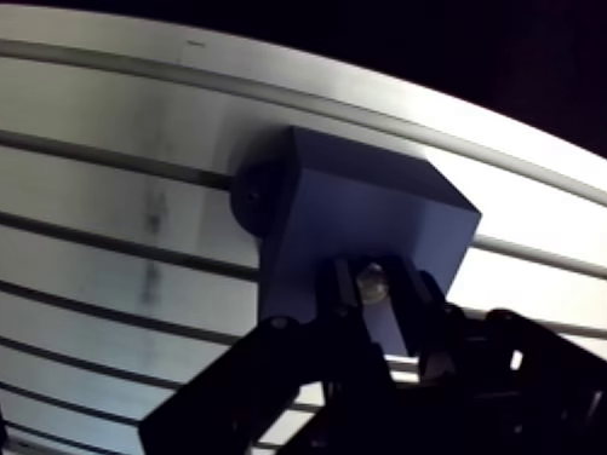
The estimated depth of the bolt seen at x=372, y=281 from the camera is 18 cm.
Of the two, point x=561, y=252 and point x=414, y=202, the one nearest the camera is point x=414, y=202.
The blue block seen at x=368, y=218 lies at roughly 17 cm from the camera.
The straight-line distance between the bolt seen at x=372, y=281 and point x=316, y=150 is 6 cm.
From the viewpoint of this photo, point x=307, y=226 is 17 cm away.
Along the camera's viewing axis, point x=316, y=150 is 19 cm out.
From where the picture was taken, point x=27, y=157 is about 22 cm away.
